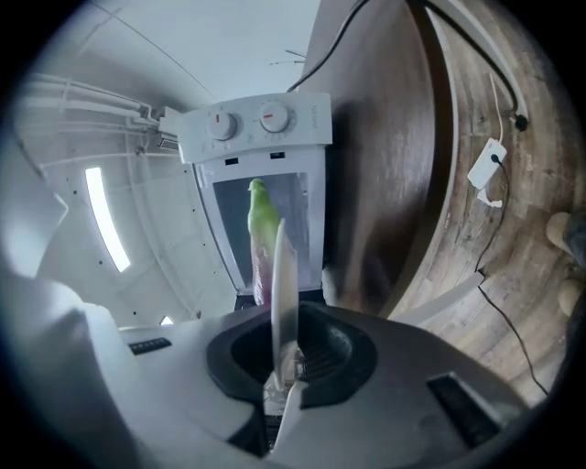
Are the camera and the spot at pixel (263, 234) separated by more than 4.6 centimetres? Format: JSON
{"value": true}
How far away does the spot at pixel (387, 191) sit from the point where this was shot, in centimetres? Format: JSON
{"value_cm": 11.1}
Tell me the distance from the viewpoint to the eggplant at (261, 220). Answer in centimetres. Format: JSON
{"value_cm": 11.0}
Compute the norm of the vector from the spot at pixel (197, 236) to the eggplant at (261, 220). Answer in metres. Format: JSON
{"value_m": 4.146}
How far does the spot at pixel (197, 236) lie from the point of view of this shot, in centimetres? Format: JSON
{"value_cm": 332.4}
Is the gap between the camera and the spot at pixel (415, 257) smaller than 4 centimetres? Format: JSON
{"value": false}
